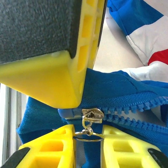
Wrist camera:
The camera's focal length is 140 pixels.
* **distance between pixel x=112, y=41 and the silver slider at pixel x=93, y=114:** 0.27 m
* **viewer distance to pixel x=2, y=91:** 0.24 m
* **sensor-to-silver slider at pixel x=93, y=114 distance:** 0.08 m
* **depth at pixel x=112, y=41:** 0.32 m
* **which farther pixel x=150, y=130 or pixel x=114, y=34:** Pixel x=114, y=34
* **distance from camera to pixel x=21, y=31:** 0.04 m
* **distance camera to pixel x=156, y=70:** 0.25 m
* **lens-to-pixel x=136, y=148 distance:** 0.06 m
